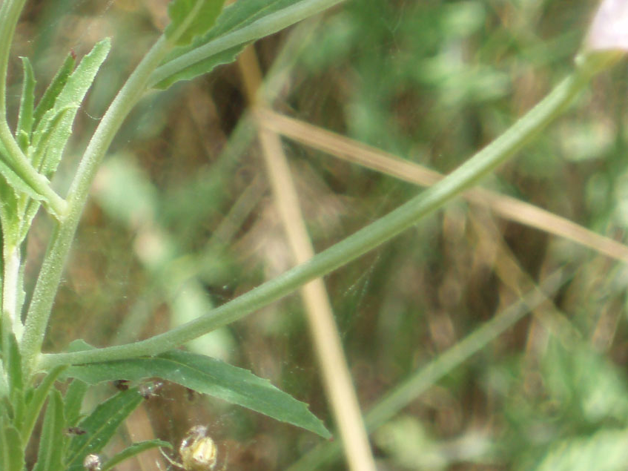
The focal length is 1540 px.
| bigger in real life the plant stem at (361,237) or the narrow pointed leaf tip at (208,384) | plant stem |
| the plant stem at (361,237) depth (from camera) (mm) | 130 |
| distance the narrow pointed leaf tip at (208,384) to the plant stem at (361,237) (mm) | 22 |
